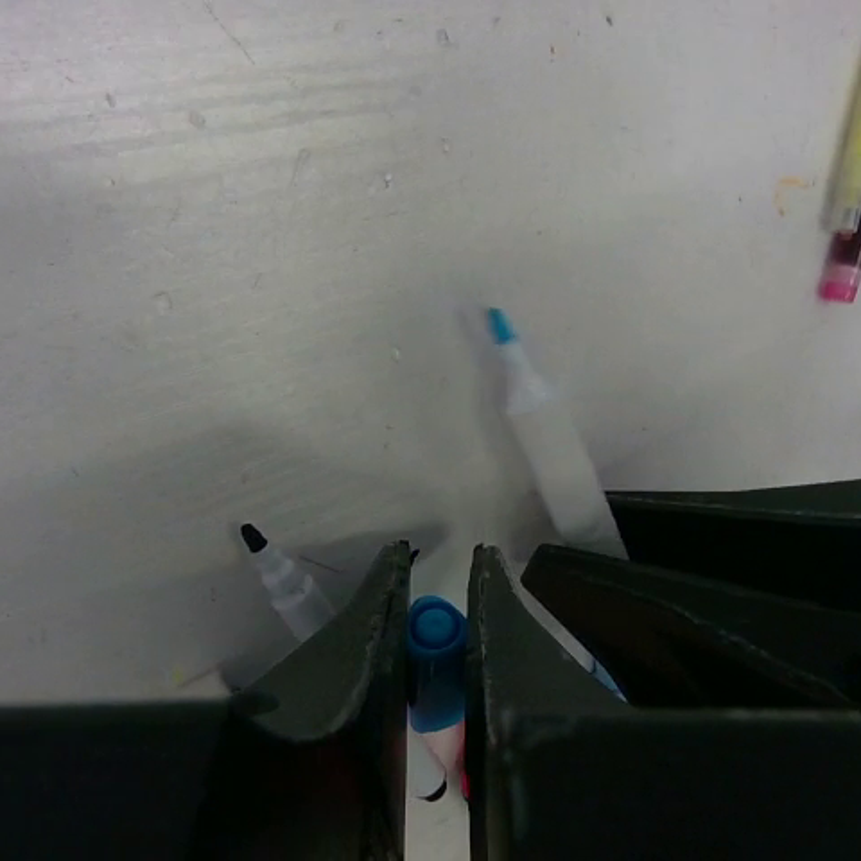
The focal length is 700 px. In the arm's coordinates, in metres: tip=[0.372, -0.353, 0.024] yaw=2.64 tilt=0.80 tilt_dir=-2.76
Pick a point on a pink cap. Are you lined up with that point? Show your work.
Pink cap: pixel (840, 278)
Spot straight below the gripper: (428, 532)
Error right in the image: about 0.150 m
Error up in the image: about 0.056 m
Image right, in the arm's axes = (cos(yaw), sin(yaw)) = (cos(2.64), sin(2.64)) = (-0.877, 0.481)
Image up, in the arm's axes = (-sin(yaw), cos(yaw)) = (-0.481, -0.877)
Move = error right * image right + error up * image up = 0.150 * (-0.877, 0.481) + 0.056 * (-0.481, -0.877) = (-0.158, 0.023) m
Target = tip + move = (0.372, -0.353) + (-0.158, 0.023) = (0.214, -0.330) m
Length of the move = sqrt((-0.158)^2 + 0.023^2) = 0.160 m
Lined up (within 0.02 m)? 0.160 >= 0.02, so no
